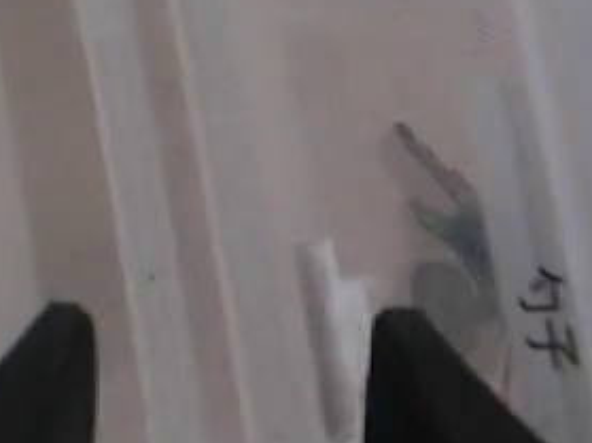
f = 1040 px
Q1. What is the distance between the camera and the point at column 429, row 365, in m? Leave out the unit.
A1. 0.104

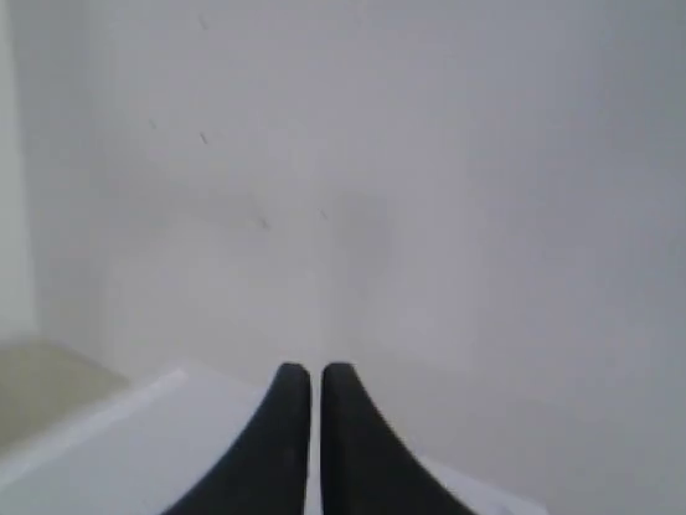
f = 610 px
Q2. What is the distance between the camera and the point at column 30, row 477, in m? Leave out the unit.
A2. 0.450

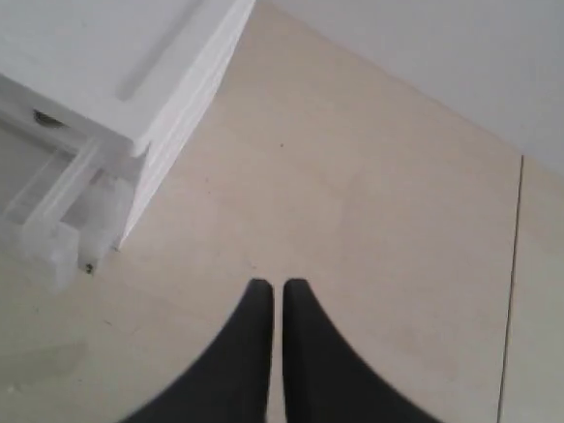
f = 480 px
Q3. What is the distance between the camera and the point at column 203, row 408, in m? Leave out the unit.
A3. 0.066

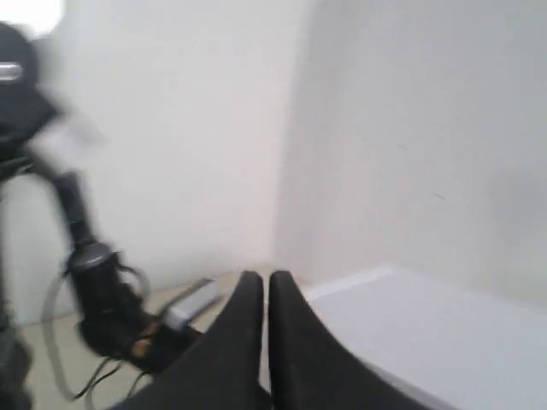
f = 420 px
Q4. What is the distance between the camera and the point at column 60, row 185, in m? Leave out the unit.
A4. 0.501

